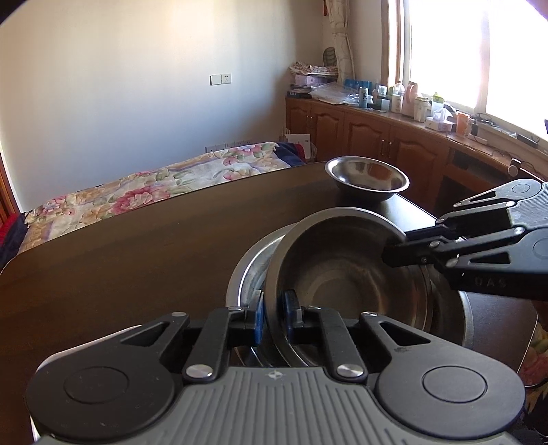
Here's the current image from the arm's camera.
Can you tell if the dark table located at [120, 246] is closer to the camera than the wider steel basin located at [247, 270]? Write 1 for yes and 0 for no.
0

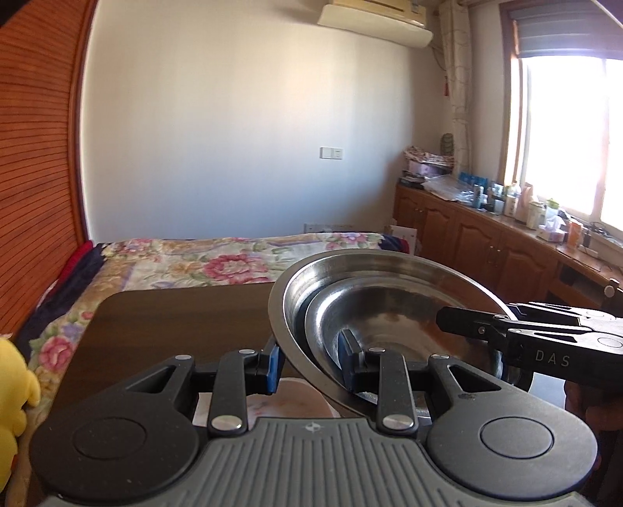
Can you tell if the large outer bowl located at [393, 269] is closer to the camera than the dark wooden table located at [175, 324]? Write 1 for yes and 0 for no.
1

